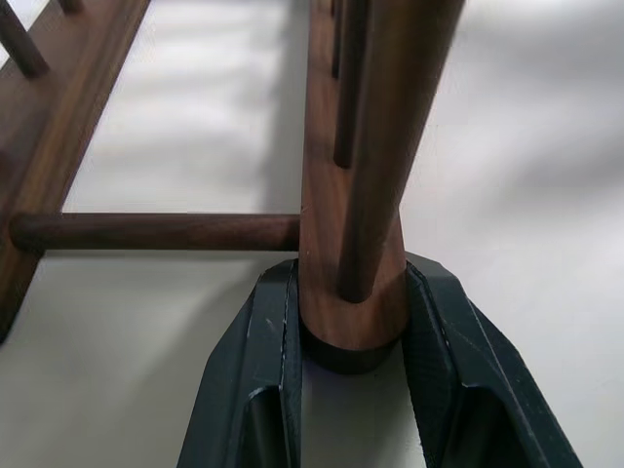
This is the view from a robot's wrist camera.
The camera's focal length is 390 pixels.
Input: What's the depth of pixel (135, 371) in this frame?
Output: Approx. 9.3 cm.
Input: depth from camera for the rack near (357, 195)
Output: Approx. 5.9 cm.
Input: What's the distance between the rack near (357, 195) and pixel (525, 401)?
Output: Approx. 4.0 cm.
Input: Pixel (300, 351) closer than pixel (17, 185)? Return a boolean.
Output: True
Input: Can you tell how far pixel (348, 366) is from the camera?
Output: Approx. 8.1 cm.
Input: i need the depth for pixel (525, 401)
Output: Approx. 5.7 cm.
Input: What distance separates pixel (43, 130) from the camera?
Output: Approx. 11.6 cm.
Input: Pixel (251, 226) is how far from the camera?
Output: Approx. 9.8 cm.
